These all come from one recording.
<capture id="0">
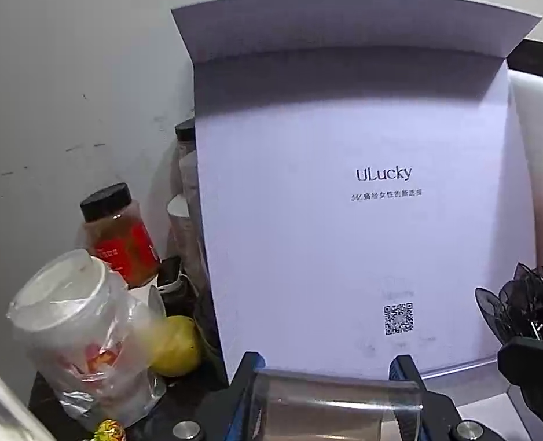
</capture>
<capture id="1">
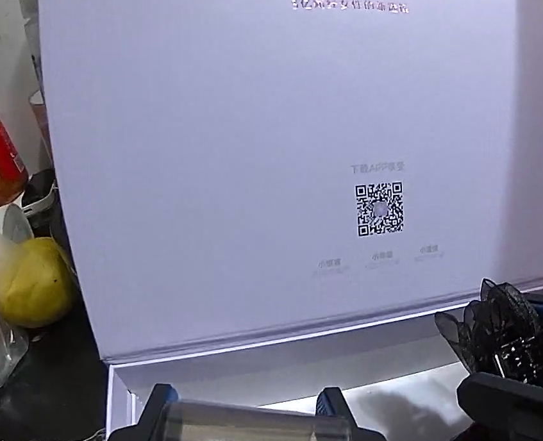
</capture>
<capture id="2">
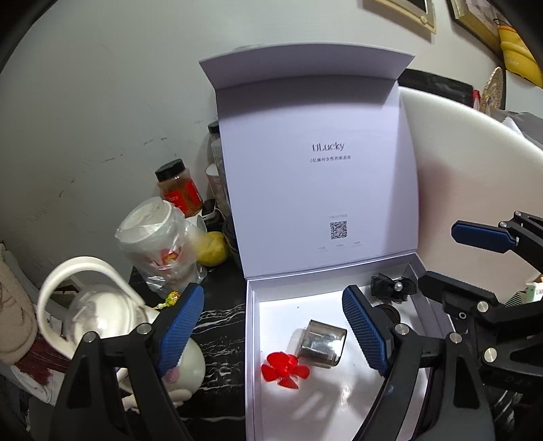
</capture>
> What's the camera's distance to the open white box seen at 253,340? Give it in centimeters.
roughly 20.0 cm
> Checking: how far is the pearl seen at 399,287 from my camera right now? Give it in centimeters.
roughly 21.4 cm
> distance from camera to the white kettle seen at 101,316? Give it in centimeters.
roughly 10.7 cm
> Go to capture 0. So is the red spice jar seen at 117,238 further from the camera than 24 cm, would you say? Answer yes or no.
yes
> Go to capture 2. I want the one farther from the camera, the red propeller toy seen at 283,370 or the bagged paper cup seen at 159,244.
the bagged paper cup
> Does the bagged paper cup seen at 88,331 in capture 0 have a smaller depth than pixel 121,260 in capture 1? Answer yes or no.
no
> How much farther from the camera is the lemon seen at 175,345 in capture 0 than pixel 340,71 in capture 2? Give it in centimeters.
10.2 cm
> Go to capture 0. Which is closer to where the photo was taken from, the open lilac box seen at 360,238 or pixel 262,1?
pixel 262,1
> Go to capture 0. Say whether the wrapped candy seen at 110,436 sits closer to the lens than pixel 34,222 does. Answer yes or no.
yes
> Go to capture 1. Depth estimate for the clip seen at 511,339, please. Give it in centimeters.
roughly 10.9 cm
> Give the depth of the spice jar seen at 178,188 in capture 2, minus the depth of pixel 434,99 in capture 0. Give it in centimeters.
15.1 cm
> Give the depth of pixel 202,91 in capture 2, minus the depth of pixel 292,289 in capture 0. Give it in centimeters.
10.4 cm
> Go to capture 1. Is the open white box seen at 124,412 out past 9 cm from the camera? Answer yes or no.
yes
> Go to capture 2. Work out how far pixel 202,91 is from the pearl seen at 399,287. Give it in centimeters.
roughly 43.2 cm
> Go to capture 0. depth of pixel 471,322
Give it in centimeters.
roughly 20.3 cm
